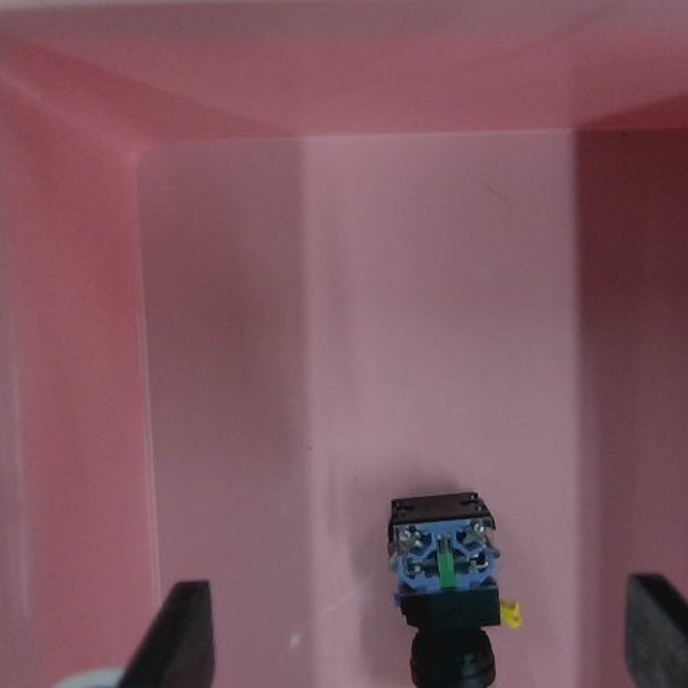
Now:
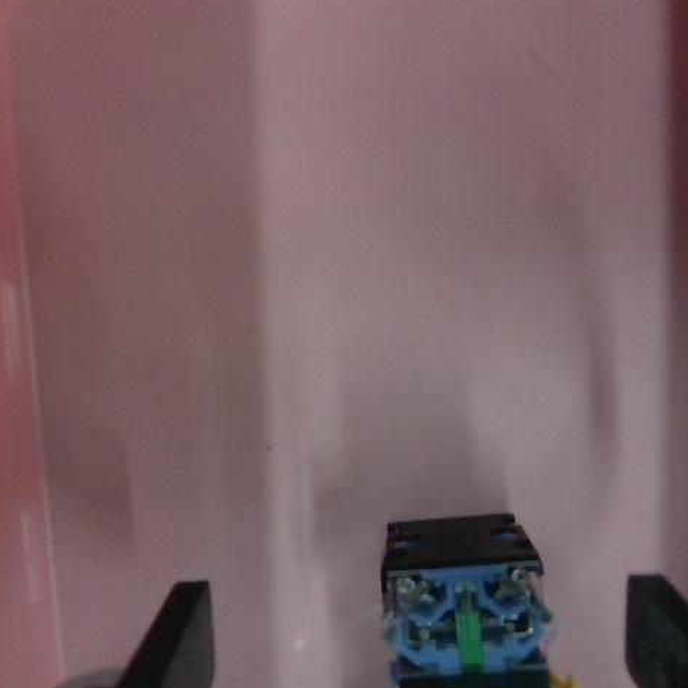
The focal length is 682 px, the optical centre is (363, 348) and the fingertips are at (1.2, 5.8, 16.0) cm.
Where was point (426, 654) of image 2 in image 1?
[418, 581]
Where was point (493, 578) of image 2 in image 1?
[462, 529]
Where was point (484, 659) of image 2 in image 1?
[456, 583]
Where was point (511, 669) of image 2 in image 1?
[474, 589]
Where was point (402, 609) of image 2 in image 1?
[403, 550]
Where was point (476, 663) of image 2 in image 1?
[451, 586]
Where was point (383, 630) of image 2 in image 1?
[390, 565]
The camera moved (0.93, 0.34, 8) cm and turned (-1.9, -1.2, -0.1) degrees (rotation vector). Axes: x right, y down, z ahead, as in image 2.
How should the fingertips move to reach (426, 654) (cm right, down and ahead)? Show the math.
In image 1: (418, 581)
Lens distortion: small
Without the rotation = (418, 581) rotated by (1.9, 1.2, 0.1) degrees = (431, 557)
Shift in y = 557 - 654 = -97 px
Pixels from centre = 557 - 348 = 209 px
Depth = (focal length * move down - pixels from centre * move ahead) / shift = (682 * 0.34 - 209 * 8) / (-97) = (231.88 - 1672) / (-97) = -1440.12 / (-97) = 14.8 cm
Right of the camera = (x - centre x) * depth / focal length = (426 - 363) * 14.8 / 682 = 1.4 cm
Down from the camera = (y - centre y) * depth / focal length = (654 - 348) * 14.8 / 682 = 6.6 cm
Offset = (right, down, depth) - fingertips = (1.4, 6.6, 14.8) - (1.2, 5.8, 16.0) = (0.2, 0.8, -1.2) cm
Between the fingers? yes
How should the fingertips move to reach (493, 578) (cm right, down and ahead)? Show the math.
In image 1: (462, 529)
Lens distortion: small
Without the rotation = (462, 529) rotated by (1.9, 1.2, 0.1) degrees = (475, 506)
Shift in y = 506 - 578 = -72 px
Pixels from centre = 506 - 348 = 158 px
Depth = (focal length * move down - pixels from centre * move ahead) / shift = (682 * 0.34 - 158 * 8) / (-72) = (231.88 - 1264) / (-72) = -1032.12 / (-72) = 14.3 cm
Right of the camera = (x - centre x) * depth / focal length = (493 - 363) * 14.3 / 682 = 2.7 cm
Down from the camera = (y - centre y) * depth / focal length = (578 - 348) * 14.3 / 682 = 4.8 cm
Offset = (right, down, depth) - fingertips = (2.7, 4.8, 14.3) - (1.2, 5.8, 16.0) = (1.5, -1.0, -1.7) cm
Between the fingers? maybe
